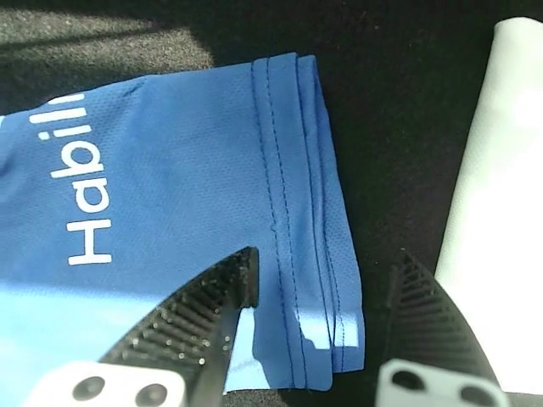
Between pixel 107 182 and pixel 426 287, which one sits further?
pixel 107 182

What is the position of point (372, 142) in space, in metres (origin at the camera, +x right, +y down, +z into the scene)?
(0.047, -0.025, 0.171)

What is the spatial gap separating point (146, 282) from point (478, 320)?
144 mm

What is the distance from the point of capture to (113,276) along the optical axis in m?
0.164

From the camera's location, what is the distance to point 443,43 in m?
0.161

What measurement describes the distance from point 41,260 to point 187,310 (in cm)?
10.0

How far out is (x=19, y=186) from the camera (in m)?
0.165

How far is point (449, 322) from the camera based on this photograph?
0.317 feet

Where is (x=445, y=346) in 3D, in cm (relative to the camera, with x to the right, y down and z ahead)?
(4.1, 3.4, 8.8)

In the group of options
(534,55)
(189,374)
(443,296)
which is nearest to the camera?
(189,374)

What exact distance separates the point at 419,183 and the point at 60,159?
0.511 feet

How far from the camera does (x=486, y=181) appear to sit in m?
0.160

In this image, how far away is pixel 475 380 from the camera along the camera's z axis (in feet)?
0.253

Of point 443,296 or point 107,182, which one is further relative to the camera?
point 107,182

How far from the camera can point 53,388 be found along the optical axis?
0.236 ft

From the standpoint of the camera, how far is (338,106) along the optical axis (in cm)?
16.9

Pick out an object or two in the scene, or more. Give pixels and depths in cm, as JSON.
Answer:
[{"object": "blue shirt", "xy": [170, 195], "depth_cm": 15.9}, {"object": "white shirt", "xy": [501, 195], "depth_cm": 15.9}]

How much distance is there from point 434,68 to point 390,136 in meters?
0.033
